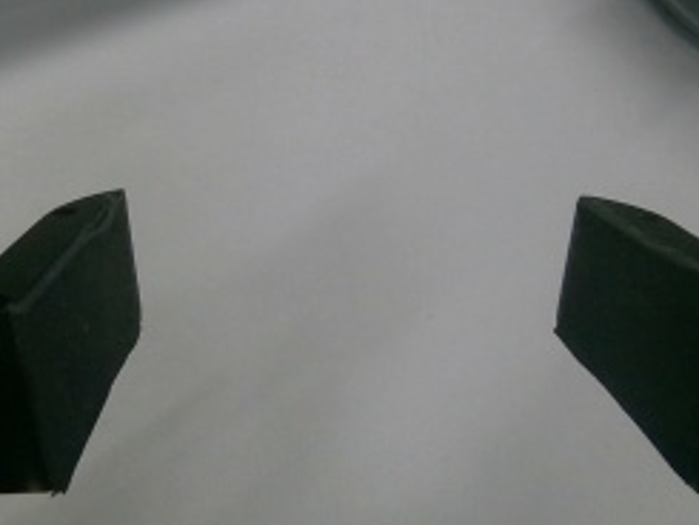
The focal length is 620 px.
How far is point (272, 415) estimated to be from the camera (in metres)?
0.156

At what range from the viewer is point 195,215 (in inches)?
6.86

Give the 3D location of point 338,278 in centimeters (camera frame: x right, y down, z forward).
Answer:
(-0.4, 0.4, 17.8)

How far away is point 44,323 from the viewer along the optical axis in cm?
7.1

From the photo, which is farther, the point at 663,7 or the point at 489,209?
the point at 663,7

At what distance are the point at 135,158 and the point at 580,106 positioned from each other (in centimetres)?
16.0

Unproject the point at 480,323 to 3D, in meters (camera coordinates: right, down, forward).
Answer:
(0.038, 0.018, 0.184)

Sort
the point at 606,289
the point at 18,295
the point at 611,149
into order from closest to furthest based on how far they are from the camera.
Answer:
1. the point at 18,295
2. the point at 606,289
3. the point at 611,149

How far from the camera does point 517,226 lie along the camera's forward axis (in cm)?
20.2

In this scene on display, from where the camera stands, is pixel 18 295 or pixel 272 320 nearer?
pixel 18 295

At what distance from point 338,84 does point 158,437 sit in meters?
0.127

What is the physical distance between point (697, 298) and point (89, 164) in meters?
0.153

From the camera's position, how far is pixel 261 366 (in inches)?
6.33

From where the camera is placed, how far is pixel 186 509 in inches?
5.59

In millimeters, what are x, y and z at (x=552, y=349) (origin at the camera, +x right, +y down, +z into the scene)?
(59, 25, 186)

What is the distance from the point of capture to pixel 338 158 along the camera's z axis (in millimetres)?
195

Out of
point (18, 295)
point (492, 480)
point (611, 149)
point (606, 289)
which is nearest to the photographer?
point (18, 295)

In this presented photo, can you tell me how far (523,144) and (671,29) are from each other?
0.107m

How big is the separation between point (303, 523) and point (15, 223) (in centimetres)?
10.7

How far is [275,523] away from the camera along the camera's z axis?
0.479 ft

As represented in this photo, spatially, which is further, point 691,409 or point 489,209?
point 489,209

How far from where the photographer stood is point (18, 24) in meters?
0.186

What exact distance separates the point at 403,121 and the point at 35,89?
0.381 ft
